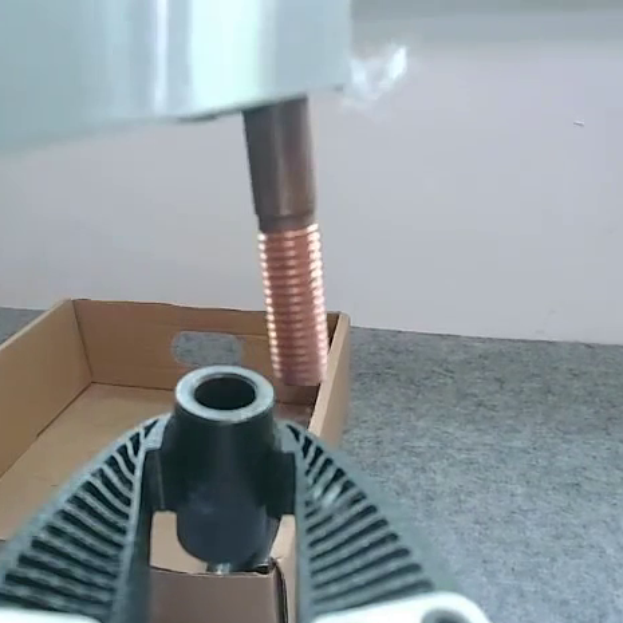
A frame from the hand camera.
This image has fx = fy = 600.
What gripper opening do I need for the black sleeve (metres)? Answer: 0.022 m.
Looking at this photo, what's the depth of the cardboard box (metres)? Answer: 0.342 m.
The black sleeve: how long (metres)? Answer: 0.039 m.
